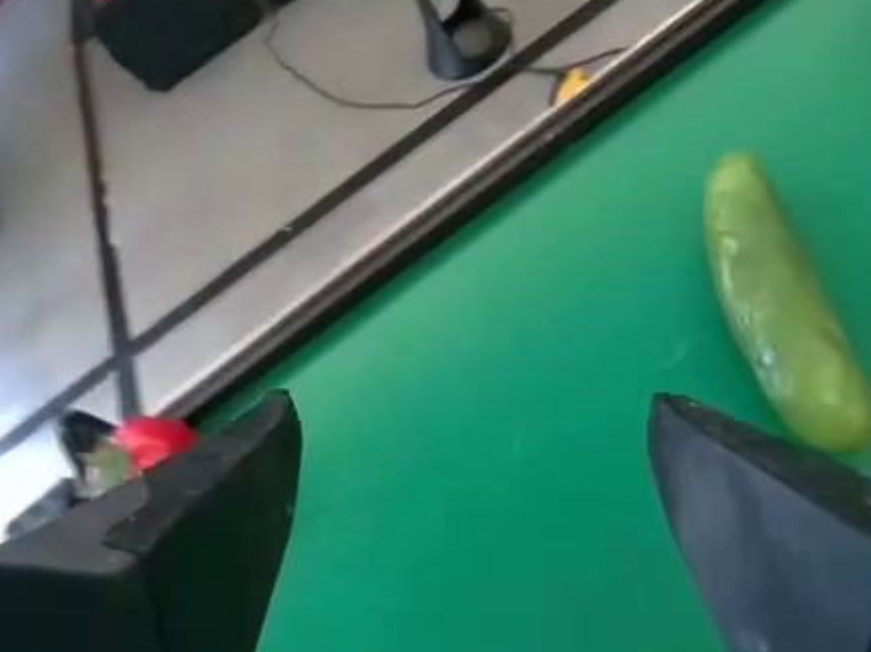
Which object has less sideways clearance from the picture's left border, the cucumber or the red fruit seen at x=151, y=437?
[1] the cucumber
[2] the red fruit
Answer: [2]
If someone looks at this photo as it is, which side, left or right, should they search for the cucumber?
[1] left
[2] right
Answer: [2]
